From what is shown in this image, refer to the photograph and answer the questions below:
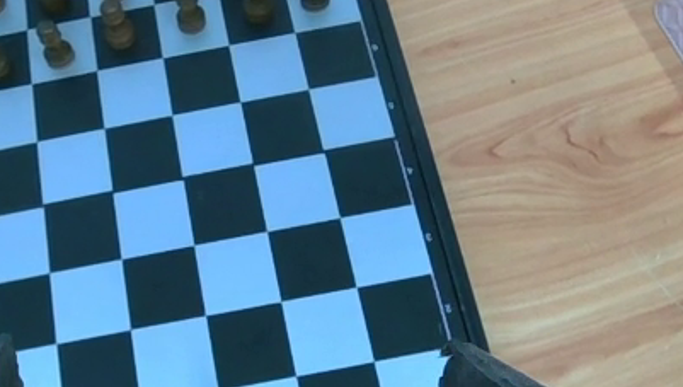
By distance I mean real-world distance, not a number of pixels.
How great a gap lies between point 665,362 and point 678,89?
14.8cm

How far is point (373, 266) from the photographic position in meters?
0.349

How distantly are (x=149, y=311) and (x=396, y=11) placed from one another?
0.724 ft

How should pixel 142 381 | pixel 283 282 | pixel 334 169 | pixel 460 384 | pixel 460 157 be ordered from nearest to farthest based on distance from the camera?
pixel 460 384 < pixel 142 381 < pixel 283 282 < pixel 334 169 < pixel 460 157

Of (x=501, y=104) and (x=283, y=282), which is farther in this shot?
(x=501, y=104)

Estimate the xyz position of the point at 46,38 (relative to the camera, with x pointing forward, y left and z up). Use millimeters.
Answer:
(365, 149, 79)

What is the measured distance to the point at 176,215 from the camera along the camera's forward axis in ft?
1.159

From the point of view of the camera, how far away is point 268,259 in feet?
1.139

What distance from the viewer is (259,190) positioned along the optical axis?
0.362 m

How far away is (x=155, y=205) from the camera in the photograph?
35.5cm

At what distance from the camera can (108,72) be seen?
384 mm

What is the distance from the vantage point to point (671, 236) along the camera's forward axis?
0.386 metres

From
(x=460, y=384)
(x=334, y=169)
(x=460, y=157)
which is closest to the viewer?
(x=460, y=384)

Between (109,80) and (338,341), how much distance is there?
18.1 centimetres

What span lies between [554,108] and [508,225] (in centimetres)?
7.3

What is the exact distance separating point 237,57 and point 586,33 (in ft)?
0.629

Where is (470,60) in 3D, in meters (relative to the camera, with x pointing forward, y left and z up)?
(0.423, -0.068, 0.071)

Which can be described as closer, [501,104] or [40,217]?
[40,217]

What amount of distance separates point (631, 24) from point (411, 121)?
0.145 metres

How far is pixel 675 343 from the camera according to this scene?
363 millimetres

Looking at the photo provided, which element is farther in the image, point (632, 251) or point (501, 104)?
point (501, 104)

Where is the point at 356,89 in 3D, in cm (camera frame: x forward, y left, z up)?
(38.8, -0.6, 5.2)

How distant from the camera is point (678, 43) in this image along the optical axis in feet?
1.404
